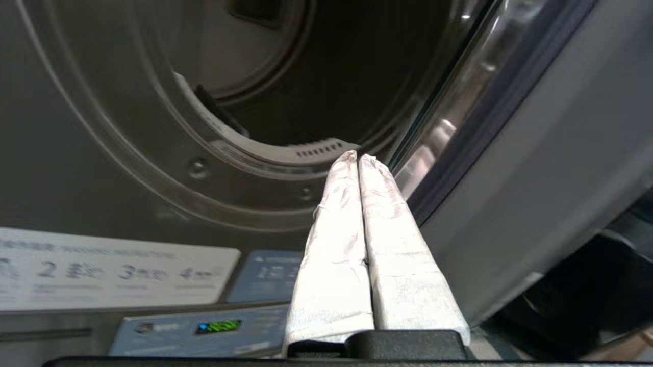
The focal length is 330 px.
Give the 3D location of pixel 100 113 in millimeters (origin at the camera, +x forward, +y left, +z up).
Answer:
(277, 188, 61)

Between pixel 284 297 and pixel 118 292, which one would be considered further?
pixel 284 297

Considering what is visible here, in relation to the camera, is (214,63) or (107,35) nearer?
(107,35)

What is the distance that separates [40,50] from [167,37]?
0.09 metres

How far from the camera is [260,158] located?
0.40 metres

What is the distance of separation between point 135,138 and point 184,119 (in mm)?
48

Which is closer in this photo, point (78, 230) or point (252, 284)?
point (78, 230)

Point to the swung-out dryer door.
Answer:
(510, 168)

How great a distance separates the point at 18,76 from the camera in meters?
0.24

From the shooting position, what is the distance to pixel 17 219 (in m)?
0.27

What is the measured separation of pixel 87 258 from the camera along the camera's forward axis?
0.32 meters

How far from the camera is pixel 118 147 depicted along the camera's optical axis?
0.966 ft

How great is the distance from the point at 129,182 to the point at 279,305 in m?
0.31

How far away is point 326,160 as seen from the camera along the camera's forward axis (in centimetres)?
46.2

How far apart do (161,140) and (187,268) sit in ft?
0.52

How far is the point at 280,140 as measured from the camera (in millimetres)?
422

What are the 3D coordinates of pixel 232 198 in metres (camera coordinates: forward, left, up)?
(0.390, 0.108, -0.014)

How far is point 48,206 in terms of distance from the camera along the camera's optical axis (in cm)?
28.2

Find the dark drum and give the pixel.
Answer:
(326,82)
